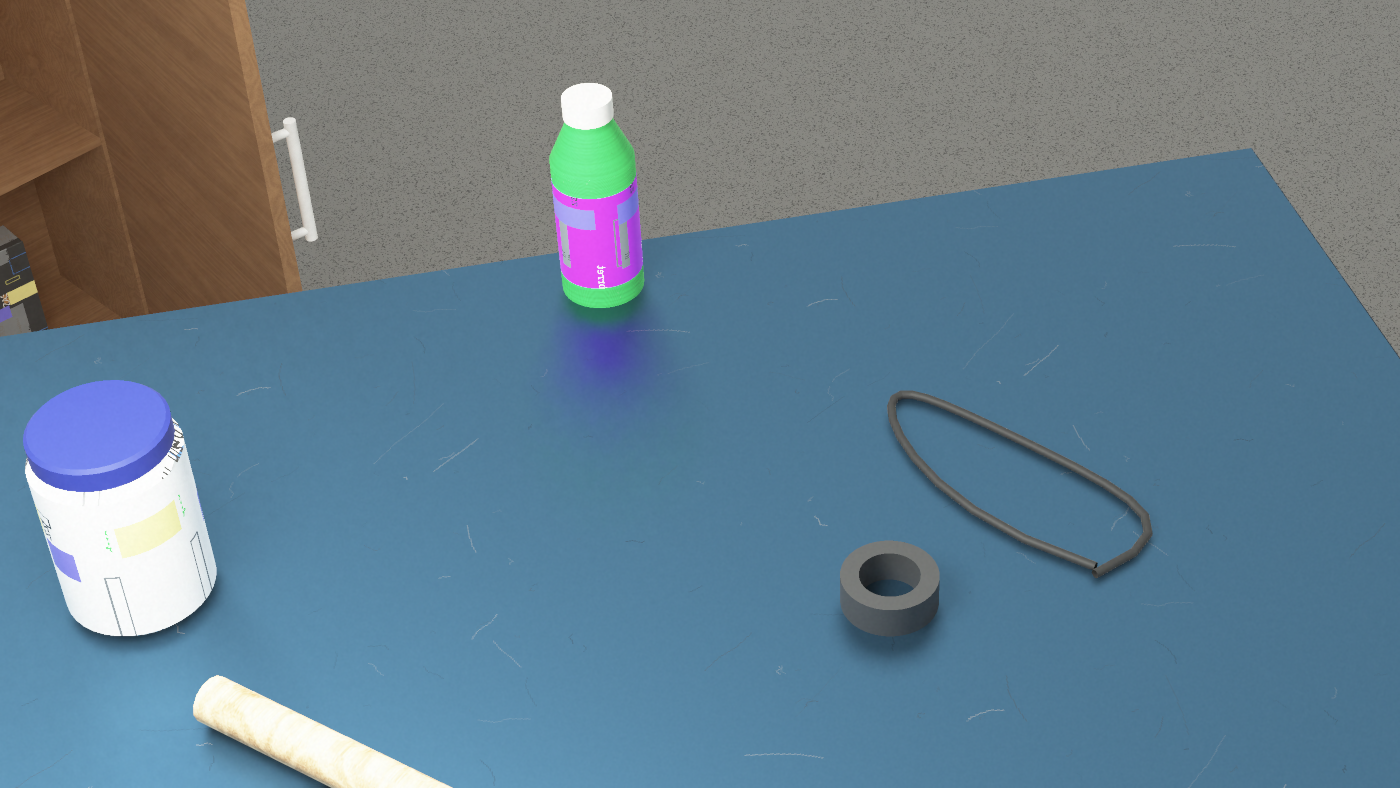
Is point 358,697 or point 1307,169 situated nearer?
point 358,697

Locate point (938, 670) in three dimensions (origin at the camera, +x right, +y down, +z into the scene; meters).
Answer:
(0.120, 0.140, 1.133)

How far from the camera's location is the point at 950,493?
1229mm

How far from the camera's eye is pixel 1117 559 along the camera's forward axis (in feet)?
3.88

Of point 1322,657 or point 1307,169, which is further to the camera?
point 1307,169

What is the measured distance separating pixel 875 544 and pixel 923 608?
1.92 inches

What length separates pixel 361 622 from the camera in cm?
117.9

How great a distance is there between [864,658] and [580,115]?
0.37 metres

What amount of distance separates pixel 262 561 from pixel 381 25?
2359mm

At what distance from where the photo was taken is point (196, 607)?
3.880 ft

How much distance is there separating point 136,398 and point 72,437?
0.04 m

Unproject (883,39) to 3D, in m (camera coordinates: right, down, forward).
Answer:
(0.275, -0.532, 3.368)

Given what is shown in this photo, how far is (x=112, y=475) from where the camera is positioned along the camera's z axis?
1107mm

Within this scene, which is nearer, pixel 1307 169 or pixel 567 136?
pixel 567 136

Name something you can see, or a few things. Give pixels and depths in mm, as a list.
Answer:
- bottle [596,202]: 1329 mm

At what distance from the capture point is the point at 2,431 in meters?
1.31

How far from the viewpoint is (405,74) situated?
3.35 metres

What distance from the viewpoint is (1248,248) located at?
54.93 inches
